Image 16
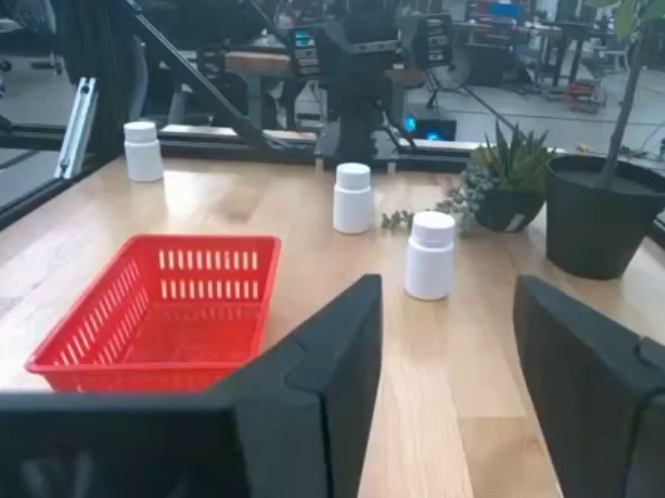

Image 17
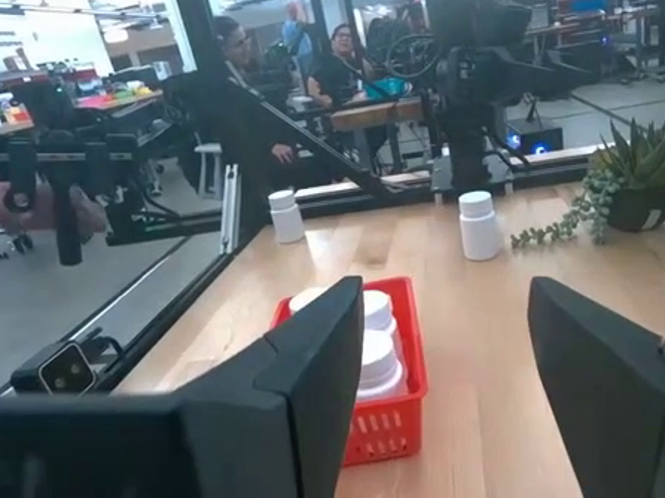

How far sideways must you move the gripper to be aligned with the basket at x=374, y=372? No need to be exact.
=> Left: 3 centimetres.
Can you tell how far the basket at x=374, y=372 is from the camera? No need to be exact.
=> Approx. 28 centimetres.
